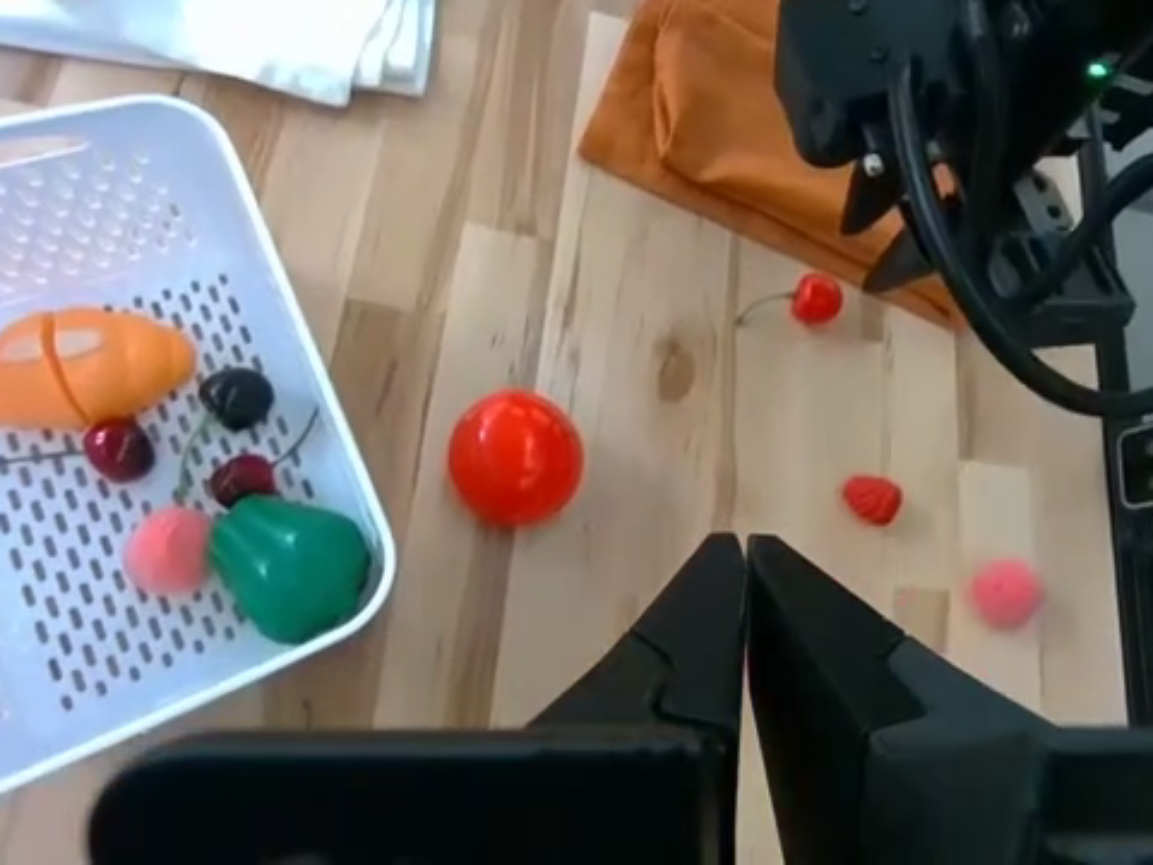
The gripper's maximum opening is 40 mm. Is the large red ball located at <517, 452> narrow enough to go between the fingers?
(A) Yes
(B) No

(B) No

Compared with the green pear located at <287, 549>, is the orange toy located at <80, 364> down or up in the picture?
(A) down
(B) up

(B) up

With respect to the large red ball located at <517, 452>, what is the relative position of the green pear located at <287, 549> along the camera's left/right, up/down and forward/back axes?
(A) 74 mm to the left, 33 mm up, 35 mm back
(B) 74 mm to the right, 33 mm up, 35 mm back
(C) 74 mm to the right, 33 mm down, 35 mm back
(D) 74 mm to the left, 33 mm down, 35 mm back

(D) 74 mm to the left, 33 mm down, 35 mm back

